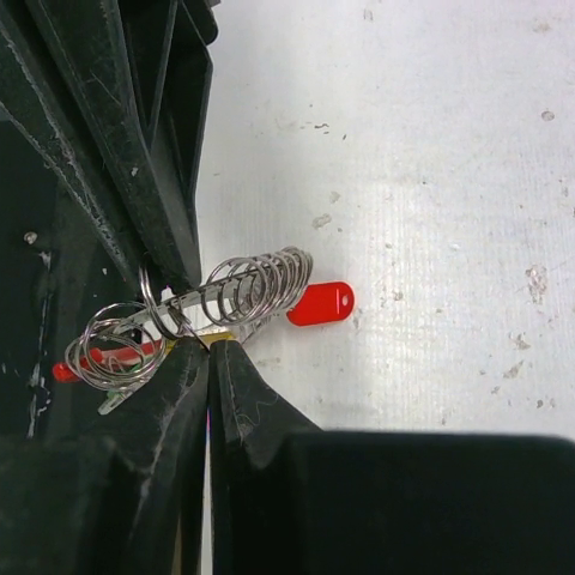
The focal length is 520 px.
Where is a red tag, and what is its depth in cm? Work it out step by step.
Position in the image: (325, 306)
Edge pixels: (318, 284), (322, 323)
Apparent span = sqrt((322 - 318)^2 + (323 - 284)^2) = 39 px
True span ≈ 2.2 cm
Depth = focal length * true span / apparent span = 520 * 2.2 / 39 = 29.3 cm
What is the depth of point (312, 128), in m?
0.328
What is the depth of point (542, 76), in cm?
30.8
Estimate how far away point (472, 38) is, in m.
0.321
